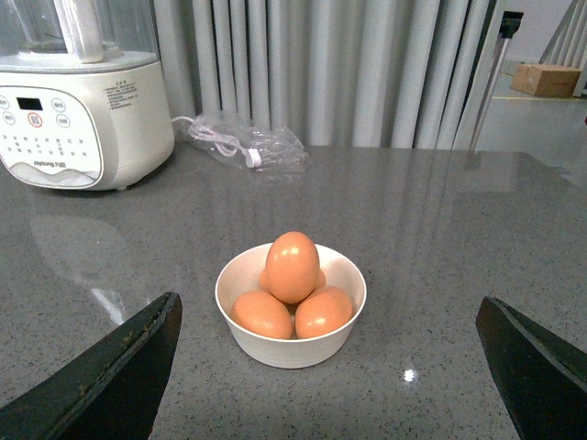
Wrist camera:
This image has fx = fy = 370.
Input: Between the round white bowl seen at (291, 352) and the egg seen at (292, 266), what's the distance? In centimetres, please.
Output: about 6.2 cm
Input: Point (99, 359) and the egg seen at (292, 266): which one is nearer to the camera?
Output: point (99, 359)
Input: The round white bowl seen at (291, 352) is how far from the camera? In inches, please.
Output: about 10.0 in
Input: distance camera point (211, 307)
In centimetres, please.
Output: about 33.7 cm
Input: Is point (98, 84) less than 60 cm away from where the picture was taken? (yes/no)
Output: yes
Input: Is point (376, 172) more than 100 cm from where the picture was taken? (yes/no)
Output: no
